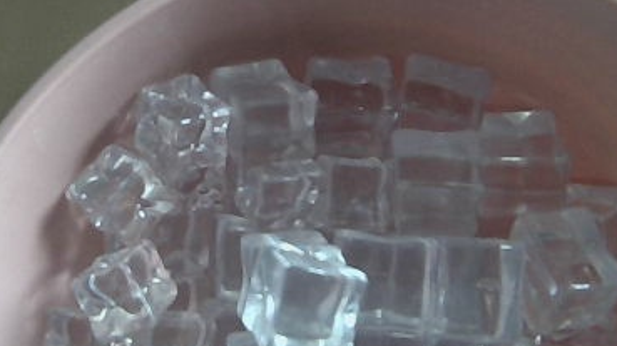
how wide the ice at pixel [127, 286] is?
0.024 m
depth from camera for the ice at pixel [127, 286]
0.204 m
